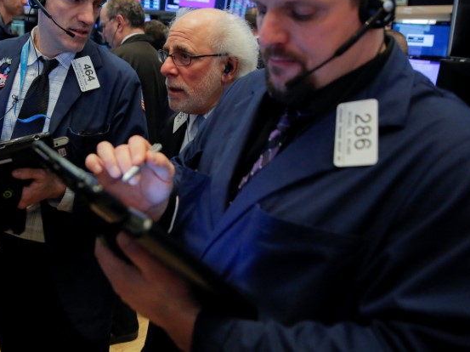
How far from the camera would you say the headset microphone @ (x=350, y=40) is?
664 mm

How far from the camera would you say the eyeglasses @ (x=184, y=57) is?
1323 mm

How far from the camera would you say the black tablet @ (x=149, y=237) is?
564 mm

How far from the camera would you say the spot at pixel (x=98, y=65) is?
1136 mm

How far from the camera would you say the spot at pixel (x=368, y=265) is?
624 mm

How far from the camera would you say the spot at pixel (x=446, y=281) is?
587 mm

